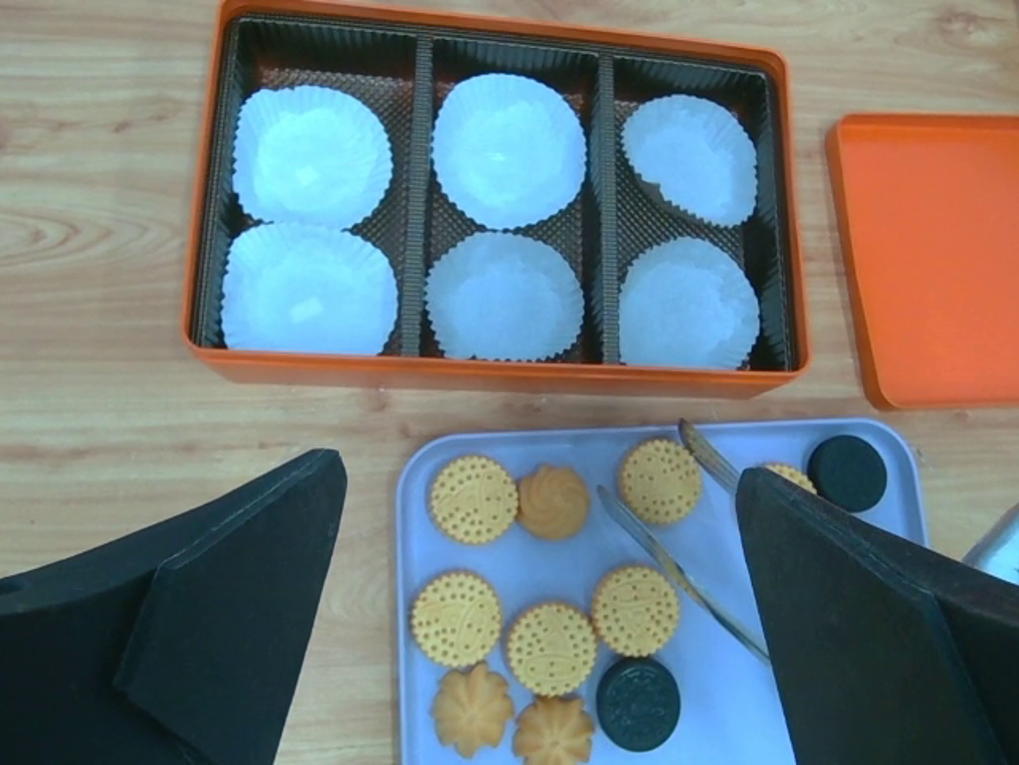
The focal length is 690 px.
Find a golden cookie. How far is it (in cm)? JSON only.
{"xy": [456, 612], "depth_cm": 35.5}
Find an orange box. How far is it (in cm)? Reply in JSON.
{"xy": [395, 54], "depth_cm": 39.3}
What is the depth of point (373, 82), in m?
0.408
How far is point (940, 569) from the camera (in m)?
0.089
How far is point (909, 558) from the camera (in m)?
0.093
